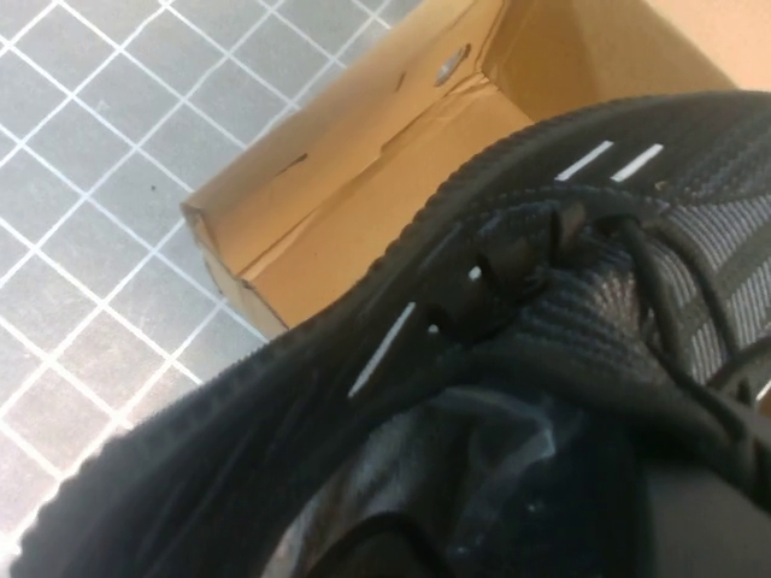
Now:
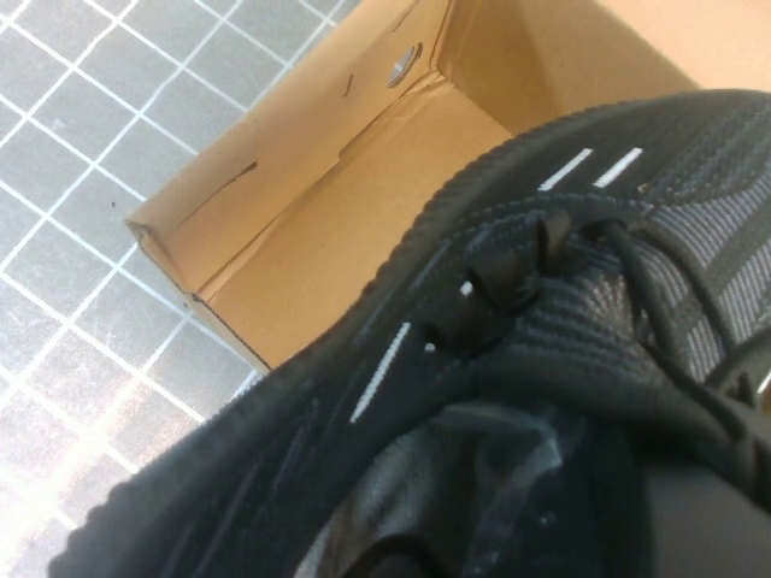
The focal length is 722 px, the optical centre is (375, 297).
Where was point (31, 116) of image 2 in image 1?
[76, 95]
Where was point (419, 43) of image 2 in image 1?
[468, 45]
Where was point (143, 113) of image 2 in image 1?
[188, 99]
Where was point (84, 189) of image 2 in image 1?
[125, 171]
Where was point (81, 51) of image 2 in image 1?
[129, 33]
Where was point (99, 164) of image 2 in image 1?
[141, 147]
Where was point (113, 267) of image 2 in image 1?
[150, 251]
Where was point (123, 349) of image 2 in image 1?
[156, 333]
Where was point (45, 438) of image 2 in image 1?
[74, 417]
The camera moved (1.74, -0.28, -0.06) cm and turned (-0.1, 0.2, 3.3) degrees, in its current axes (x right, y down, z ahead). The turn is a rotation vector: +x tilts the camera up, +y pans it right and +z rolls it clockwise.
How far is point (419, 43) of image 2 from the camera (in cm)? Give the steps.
In image 1: (468, 45)
Lens distortion: small
With the camera's turn undone = (468, 45) rotated by (0.1, -0.2, -3.3) degrees = (451, 39)
Shift in x = 451 - 419 = 32 px
Pixels from centre = 451 - 375 = 76 px
Depth = (focal length · move right - pixels from centre · move ahead) / shift = (722 · 1.74 - 76 · (-0.06)) / 32 = (1256.28 - (-4.56)) / 32 = 1260.84 / 32 = 39.4 cm
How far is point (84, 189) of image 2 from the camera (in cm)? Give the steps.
In image 1: (125, 171)
Lens distortion: small
With the camera's turn undone = (125, 171) rotated by (0.1, -0.2, -3.3) degrees = (115, 184)
Shift in x = 115 - 84 = 31 px
Pixels from centre = 115 - 375 = -260 px
Depth = (focal length · move right - pixels from centre · move ahead) / shift = (722 · 1.74 - (-260) · (-0.06)) / 31 = (1256.28 - 15.6) / 31 = 1240.68 / 31 = 40.0 cm
